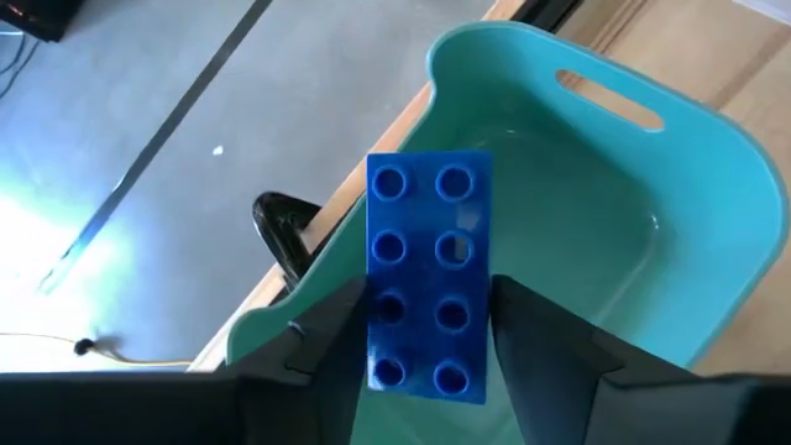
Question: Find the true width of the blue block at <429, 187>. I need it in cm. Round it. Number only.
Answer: 3

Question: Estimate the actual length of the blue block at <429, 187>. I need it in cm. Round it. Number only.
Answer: 6

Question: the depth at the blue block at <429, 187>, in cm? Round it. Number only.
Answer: 10

